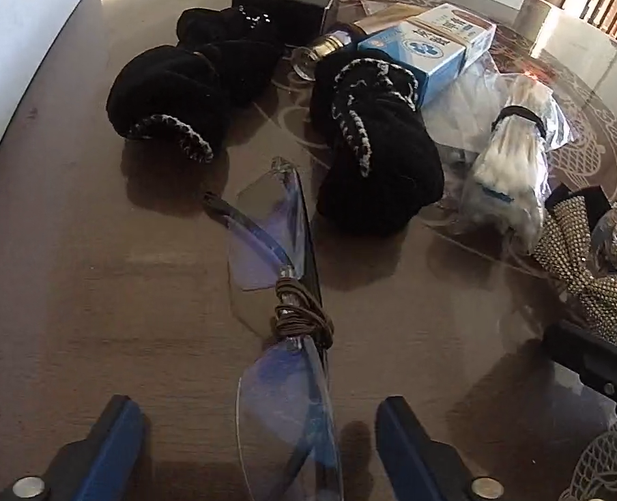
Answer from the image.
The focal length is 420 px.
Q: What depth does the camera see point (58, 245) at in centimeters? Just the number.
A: 13.5
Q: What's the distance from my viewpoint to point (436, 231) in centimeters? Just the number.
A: 17.0
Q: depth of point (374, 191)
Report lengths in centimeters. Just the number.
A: 14.6
